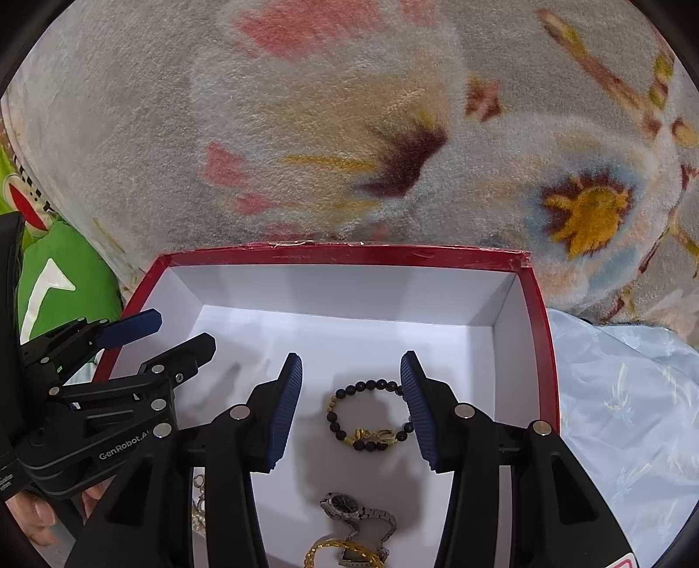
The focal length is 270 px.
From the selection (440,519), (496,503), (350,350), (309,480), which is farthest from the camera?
(350,350)

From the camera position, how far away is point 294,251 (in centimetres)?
18.7

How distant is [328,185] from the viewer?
0.152m

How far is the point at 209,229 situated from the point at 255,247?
2.41 inches

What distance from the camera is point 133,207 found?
198mm

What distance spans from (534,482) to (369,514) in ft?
0.470

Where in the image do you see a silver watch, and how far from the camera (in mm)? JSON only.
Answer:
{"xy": [355, 511], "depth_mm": 141}

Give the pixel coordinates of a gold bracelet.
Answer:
(340, 552)

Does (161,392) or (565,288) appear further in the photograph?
(565,288)

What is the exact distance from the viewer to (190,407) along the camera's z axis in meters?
0.217

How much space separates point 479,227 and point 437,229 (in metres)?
0.028

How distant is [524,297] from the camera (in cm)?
14.1

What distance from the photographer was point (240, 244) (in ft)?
0.719

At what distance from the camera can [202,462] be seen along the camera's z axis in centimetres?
6.2

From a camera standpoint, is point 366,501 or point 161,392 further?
point 366,501

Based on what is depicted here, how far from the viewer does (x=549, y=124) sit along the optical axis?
0.086 meters

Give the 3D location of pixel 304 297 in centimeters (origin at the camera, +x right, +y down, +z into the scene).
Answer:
(-4.1, 0.3, 23.2)

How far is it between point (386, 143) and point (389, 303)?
12.4 cm

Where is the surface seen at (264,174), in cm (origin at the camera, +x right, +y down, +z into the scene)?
(-5.5, -7.5, 15.3)
